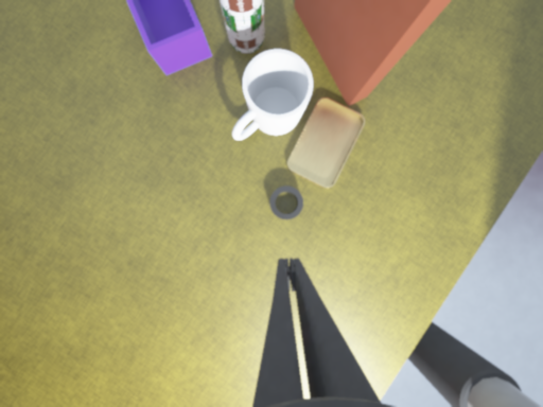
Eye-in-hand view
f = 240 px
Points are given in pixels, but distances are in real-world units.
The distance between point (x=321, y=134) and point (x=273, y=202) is 12.6 centimetres.
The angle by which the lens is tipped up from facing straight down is 1°.
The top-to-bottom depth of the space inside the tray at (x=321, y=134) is 0.9 centimetres.
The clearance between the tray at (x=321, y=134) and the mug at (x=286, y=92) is 1.2 centimetres.
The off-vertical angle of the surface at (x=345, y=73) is 0°.
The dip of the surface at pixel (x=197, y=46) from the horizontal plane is 90°.
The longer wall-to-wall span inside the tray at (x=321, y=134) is 11.5 centimetres.
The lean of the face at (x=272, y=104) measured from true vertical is 90°.
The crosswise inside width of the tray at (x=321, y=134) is 7.2 centimetres.
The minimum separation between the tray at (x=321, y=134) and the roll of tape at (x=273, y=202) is 2.1 centimetres.
